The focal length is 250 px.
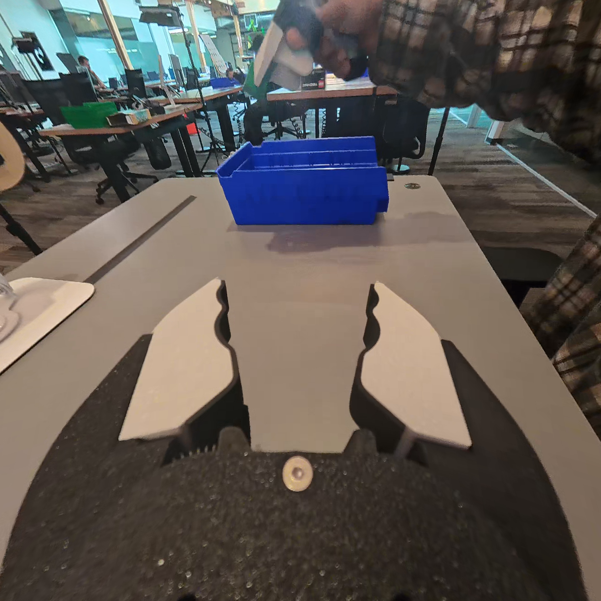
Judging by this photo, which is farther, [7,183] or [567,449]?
[7,183]

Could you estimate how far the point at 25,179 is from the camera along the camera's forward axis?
3388 millimetres

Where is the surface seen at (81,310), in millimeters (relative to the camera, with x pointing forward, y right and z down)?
(343, -298, 13)

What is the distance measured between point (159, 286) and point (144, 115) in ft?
7.529

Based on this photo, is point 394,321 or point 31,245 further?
point 31,245

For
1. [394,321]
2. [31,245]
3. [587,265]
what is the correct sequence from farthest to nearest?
[31,245] → [587,265] → [394,321]

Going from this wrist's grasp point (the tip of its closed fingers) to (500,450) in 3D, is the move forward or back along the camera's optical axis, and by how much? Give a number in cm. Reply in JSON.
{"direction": "back", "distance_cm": 8.6}

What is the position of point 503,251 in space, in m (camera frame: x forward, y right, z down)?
(0.451, 0.363, -0.088)

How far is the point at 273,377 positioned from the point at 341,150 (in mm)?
521

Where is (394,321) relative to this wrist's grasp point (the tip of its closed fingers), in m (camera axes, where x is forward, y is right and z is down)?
(-0.047, 0.037, 0.018)

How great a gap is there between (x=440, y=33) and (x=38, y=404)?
1.890ft

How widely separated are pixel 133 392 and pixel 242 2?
24.961 ft

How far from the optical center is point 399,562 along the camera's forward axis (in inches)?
1.56

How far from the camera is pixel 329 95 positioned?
139.6 cm

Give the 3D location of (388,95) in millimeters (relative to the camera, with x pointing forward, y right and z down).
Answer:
(1464, 512, -1190)

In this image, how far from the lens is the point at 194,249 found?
1.448 feet

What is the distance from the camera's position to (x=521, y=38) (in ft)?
0.897

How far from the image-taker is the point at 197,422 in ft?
0.205

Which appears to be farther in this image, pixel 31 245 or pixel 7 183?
pixel 31 245

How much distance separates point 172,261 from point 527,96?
1.757ft

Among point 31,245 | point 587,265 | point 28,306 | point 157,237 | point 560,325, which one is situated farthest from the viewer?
point 31,245

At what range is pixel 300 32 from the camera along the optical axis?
277 mm

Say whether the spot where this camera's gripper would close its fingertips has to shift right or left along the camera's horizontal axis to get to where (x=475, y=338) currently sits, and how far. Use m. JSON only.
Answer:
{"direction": "right", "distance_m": 0.188}

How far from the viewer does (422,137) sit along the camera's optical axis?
1837mm

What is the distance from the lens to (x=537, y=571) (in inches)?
1.65

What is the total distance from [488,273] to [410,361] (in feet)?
1.147

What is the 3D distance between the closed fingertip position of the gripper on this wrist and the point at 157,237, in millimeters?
448
